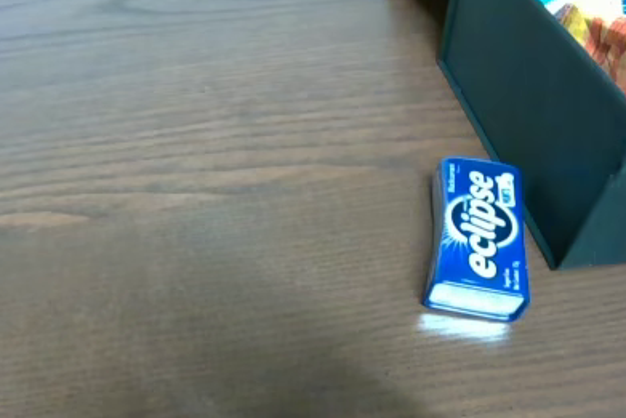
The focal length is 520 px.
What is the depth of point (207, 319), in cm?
23.5
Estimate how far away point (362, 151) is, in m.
0.297
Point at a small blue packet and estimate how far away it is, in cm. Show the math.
Position in the image: (477, 285)
Edges: (435, 235), (525, 243)
Size in the image = sqrt((525 - 435)**2 + (243 - 235)**2) = 90 px
Actual size ~ 3.7 cm
Distance = focal length * actual size / size in the image = 520 * 3.7 / 90 = 21.4 cm
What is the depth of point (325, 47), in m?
0.370
